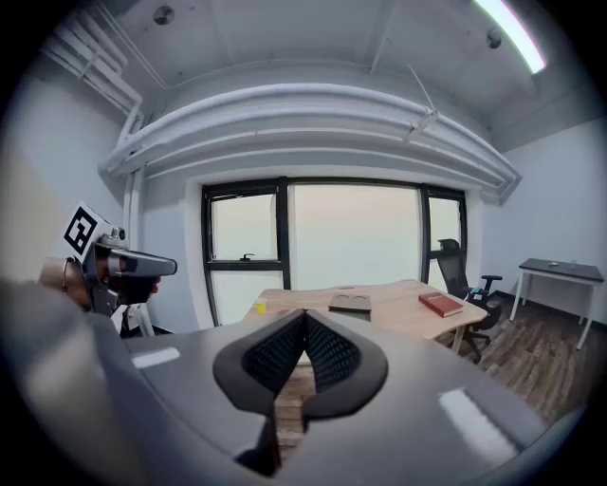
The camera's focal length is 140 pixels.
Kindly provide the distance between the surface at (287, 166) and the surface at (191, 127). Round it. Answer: 0.85 metres
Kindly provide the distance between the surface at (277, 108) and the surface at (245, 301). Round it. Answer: 1.82 metres
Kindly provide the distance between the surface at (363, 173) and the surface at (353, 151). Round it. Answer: 0.26 metres
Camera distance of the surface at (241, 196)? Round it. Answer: 1.41 metres
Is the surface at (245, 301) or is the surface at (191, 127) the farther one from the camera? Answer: the surface at (245, 301)
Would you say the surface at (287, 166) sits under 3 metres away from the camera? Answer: yes
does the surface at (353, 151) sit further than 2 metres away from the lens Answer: no
